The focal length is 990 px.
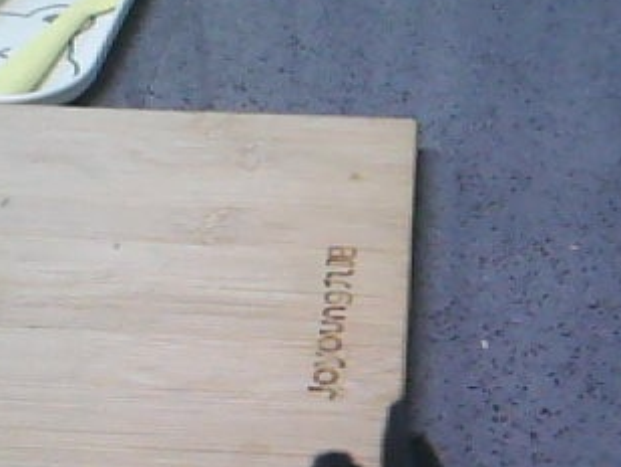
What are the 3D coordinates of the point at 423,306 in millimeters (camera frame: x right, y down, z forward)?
(39, 26, 344)

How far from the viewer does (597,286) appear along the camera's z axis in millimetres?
350

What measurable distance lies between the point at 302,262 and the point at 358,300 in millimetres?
27

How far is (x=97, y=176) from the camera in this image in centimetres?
38.2

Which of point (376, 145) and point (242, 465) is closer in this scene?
point (242, 465)

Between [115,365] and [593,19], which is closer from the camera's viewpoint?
[115,365]

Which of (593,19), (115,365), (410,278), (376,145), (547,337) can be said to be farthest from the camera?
(593,19)

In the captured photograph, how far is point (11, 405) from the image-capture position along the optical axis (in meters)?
0.295

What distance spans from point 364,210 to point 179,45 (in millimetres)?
179

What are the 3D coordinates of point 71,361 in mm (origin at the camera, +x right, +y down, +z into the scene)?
(-73, 39, 307)

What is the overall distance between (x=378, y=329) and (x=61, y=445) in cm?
10.1

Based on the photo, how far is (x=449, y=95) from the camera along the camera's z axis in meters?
0.453

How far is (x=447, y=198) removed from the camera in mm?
393

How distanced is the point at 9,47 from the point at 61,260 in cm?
18.3

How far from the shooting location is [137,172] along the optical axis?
15.07 inches

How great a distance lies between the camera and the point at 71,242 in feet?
1.155

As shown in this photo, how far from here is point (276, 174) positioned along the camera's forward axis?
38.0 centimetres

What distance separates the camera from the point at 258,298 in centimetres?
32.6

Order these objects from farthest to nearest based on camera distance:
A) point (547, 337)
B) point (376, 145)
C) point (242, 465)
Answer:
point (376, 145), point (547, 337), point (242, 465)

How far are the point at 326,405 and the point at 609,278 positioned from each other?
12.6 centimetres

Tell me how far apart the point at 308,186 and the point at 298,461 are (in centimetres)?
12.8

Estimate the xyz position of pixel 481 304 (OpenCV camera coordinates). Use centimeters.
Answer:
(6.0, 2.5, 34.4)

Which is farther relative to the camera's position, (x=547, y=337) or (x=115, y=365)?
(x=547, y=337)
